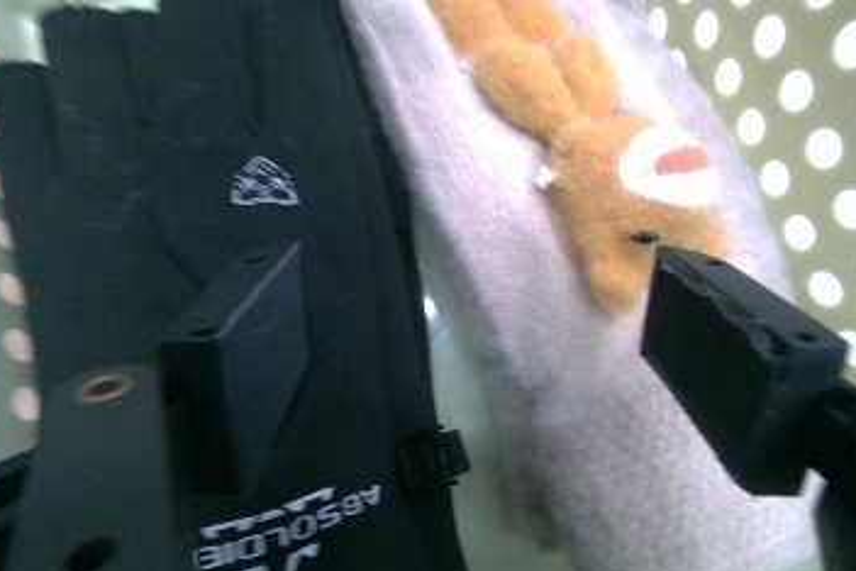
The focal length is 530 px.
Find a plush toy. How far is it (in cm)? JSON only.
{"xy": [506, 103], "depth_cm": 12.7}
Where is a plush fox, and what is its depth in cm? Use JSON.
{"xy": [627, 176], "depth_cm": 11.0}
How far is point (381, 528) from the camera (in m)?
0.117
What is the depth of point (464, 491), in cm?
14.3
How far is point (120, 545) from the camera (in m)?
0.049
